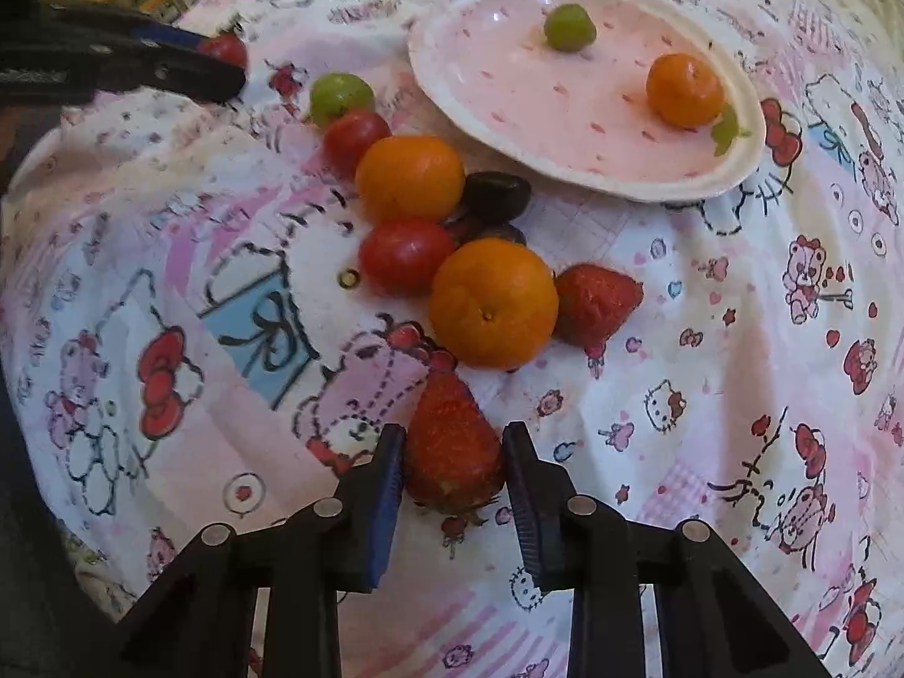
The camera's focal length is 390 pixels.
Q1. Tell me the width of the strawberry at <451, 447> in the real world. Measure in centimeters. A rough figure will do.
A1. 3 centimeters wide.

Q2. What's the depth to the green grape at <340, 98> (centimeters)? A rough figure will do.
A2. Somewhere near 15 centimeters.

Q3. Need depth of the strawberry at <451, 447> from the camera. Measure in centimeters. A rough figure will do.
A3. Close to 10 centimeters.

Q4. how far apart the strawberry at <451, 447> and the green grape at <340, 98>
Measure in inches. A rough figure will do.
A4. Straight line: 6 inches.

